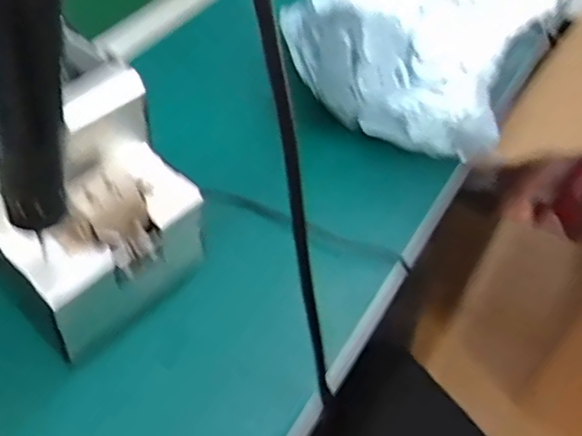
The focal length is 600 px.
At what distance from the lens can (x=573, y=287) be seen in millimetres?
854

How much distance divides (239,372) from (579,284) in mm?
586

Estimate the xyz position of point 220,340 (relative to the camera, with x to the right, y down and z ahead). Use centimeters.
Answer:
(-5.2, 8.7, 43.9)

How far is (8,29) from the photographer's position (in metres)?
0.212

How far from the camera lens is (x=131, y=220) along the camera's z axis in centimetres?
37.2

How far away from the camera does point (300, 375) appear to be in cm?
44.3

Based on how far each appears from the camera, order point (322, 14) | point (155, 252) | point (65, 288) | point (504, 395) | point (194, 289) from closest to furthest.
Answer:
point (65, 288) < point (155, 252) < point (194, 289) < point (322, 14) < point (504, 395)

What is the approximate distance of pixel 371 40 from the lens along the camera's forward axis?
19.29 inches

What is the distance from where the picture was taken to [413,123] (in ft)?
1.742

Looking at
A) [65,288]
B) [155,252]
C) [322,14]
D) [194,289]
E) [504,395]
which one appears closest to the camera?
[65,288]

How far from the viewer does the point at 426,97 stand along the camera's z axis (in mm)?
518

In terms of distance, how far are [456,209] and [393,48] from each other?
427 mm

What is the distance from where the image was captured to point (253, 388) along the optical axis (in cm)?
43.4

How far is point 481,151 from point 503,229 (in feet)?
1.135

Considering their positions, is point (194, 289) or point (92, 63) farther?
point (194, 289)

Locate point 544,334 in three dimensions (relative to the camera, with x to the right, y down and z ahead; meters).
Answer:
(0.327, 0.149, 0.852)

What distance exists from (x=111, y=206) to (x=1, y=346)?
126 mm

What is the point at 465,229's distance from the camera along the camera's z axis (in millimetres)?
870

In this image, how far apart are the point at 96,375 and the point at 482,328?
0.595 metres

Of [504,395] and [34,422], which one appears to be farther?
[504,395]

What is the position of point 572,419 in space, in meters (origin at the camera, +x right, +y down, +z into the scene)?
(0.343, 0.246, 0.820)

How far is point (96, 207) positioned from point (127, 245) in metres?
0.032

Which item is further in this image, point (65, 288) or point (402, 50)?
point (402, 50)
